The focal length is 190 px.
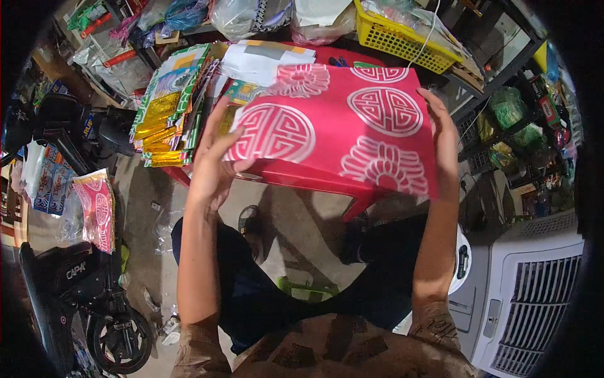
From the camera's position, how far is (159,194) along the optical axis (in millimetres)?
795

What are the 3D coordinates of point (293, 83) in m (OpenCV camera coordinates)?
(-0.003, -0.205, 0.332)

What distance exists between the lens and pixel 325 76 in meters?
0.336

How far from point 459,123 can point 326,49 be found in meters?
1.078

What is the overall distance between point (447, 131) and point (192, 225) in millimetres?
420

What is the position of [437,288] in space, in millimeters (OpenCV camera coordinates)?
(268, 185, 257)

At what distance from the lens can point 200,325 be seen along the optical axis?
234 mm

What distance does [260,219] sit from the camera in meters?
0.798

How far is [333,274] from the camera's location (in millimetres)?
773

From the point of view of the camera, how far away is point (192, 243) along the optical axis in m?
0.249

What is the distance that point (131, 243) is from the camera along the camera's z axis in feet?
2.391

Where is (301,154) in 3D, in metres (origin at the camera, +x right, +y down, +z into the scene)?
(0.008, -0.042, 0.228)

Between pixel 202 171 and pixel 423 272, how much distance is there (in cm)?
41.6

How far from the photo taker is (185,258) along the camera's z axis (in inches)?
9.85

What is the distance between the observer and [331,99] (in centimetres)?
30.6
